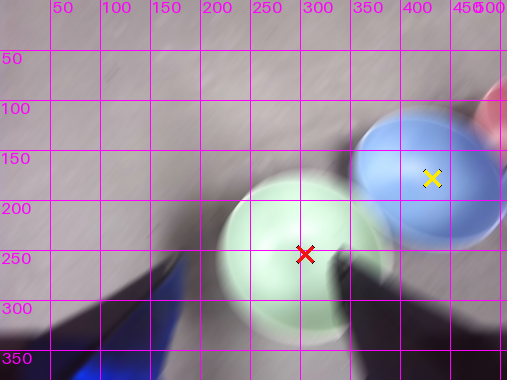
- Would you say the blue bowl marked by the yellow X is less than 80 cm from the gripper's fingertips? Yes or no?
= Yes.
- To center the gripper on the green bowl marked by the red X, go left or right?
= right
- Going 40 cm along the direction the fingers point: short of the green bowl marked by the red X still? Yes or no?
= No.
